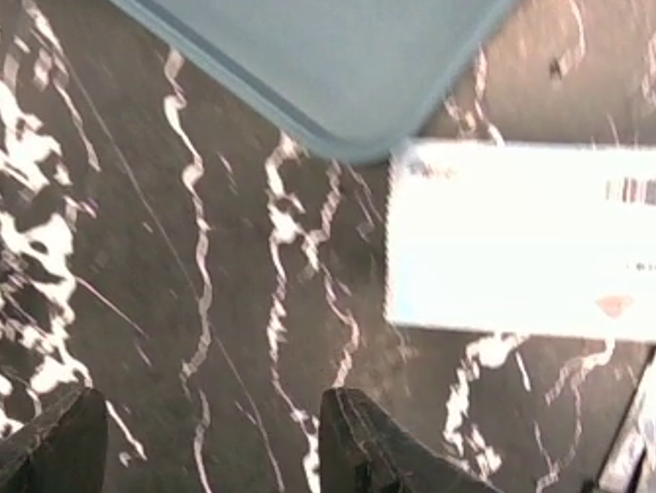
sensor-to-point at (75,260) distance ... 10.9 inches.
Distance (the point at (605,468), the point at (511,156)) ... 4.2 inches.
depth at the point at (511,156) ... 9.8 inches.
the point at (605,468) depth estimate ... 10.2 inches.
